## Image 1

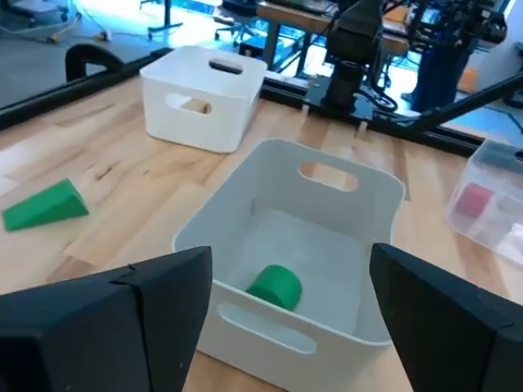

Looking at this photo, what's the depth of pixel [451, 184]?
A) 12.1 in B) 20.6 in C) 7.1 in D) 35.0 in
B
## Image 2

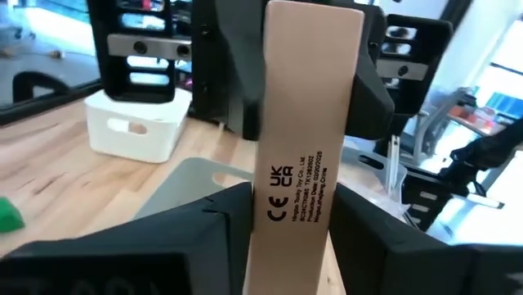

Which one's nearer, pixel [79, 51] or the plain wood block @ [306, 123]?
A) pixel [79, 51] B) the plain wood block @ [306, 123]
B
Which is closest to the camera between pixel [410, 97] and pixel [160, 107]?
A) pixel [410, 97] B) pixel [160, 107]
A
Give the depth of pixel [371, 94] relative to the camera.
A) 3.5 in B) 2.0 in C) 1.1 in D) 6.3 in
A
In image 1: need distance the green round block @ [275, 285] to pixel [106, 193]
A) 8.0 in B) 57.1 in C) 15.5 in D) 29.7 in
A
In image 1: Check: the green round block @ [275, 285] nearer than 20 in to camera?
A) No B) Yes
B
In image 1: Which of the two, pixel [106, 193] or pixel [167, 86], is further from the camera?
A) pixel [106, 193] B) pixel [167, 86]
B
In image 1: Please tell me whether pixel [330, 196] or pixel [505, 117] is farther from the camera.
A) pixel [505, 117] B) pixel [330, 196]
A
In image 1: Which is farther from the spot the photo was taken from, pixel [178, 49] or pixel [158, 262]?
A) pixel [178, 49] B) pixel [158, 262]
A
